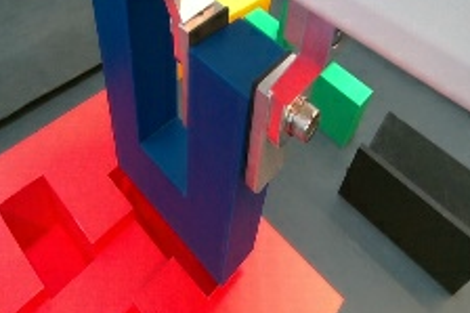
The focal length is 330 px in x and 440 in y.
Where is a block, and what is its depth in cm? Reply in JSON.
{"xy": [426, 202], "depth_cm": 27.1}
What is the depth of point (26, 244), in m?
0.254
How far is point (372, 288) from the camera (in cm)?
28.3
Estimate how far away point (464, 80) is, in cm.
6.1
